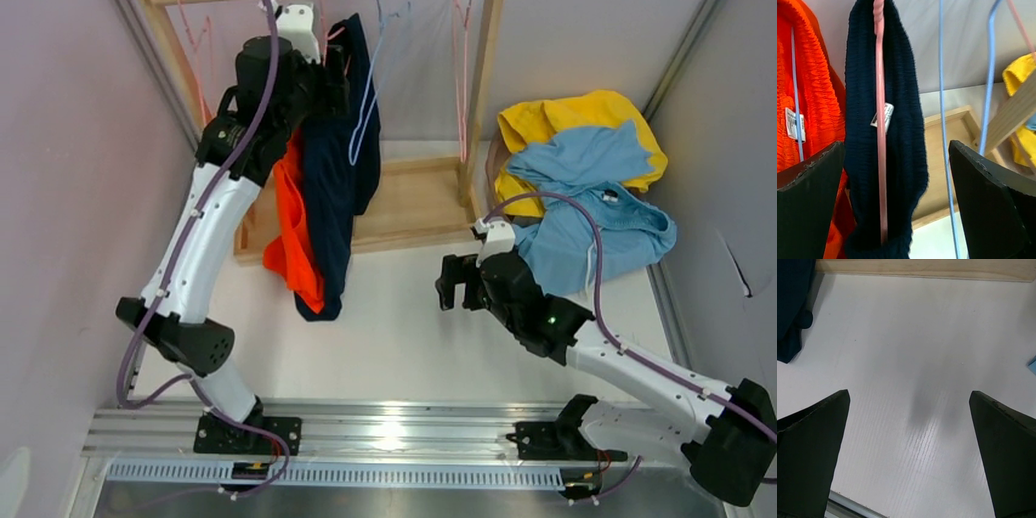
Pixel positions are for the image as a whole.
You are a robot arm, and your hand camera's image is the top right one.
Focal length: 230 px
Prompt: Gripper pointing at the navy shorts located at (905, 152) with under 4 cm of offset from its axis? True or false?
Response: False.

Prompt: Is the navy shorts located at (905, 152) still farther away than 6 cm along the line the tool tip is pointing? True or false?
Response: False.

